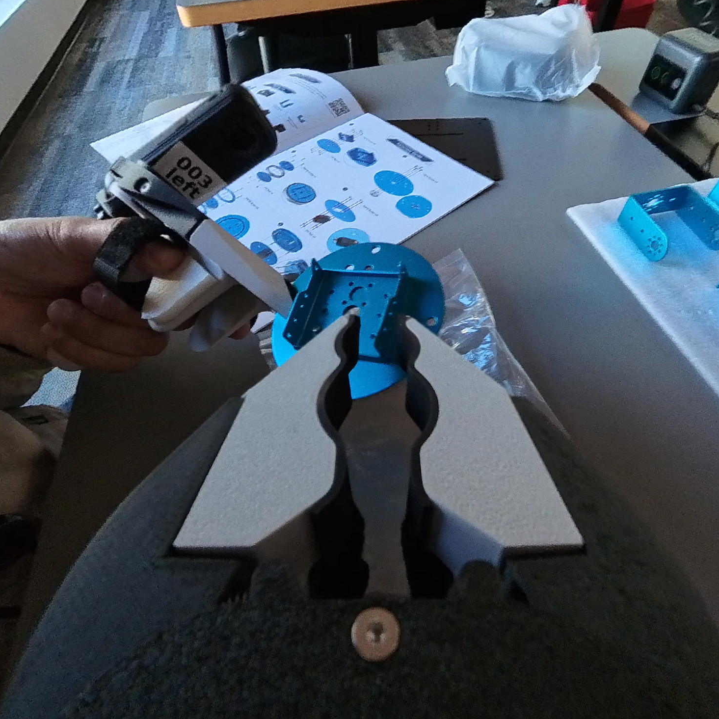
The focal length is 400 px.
What's the distance from my viewpoint to the spot at pixel (384, 432)? About 10.3 inches.
What's the distance from my viewpoint to the spot at pixel (141, 302)? About 8.2 inches.
What's the distance from my viewpoint to the spot at pixel (111, 311)? About 8.7 inches.
What's the distance from my viewpoint to the spot at pixel (64, 485)? About 10.4 inches.
What's the distance from my viewpoint to the spot at pixel (64, 137)? About 87.7 inches.
What's the distance from my viewpoint to the spot at pixel (248, 96)? About 9.9 inches.
What depth does the camera see the spot at pixel (699, 435) at? About 9.4 inches.
Compute the norm of the vector from the spot at pixel (64, 137) to the spot at pixel (248, 96). About 105.8 inches.
